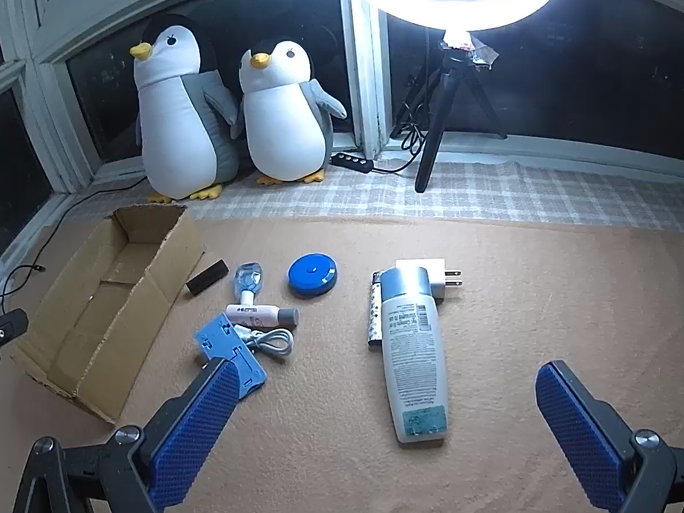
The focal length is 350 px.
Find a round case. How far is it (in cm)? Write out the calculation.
Location: (313, 275)
Opposite edges: (288, 280), (337, 271)
Size in the image = sqrt((337 - 288)**2 + (280 - 271)**2) = 50 px
True size ~ 5.1 cm
Distance = focal length * true size / size in the image = 350 * 5.1 / 50 = 35.7 cm
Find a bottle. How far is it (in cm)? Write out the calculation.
Location: (415, 360)
Opposite edges: (383, 358), (444, 351)
Size in the image = sqrt((444 - 383)**2 + (358 - 351)**2) = 61 px
True size ~ 4.7 cm
Distance = focal length * true size / size in the image = 350 * 4.7 / 61 = 27.0 cm
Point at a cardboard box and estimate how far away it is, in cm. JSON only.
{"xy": [105, 314], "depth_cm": 33.2}
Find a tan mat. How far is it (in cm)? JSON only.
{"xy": [555, 296], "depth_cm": 32.9}
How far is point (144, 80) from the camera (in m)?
0.378
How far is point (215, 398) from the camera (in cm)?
9.1
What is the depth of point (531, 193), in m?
0.459
